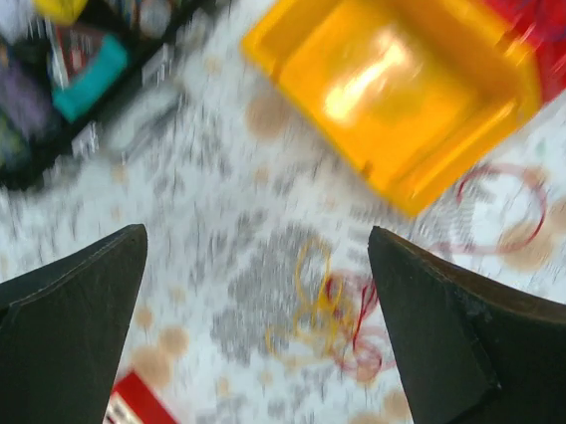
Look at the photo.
* **the yellow bin located at (407, 71) offset left or right of the gripper:** Right: 11.8 cm.
* **the yellow bin located at (407, 71) ahead of fingertips along the gripper's pointing direction:** 19.4 cm.
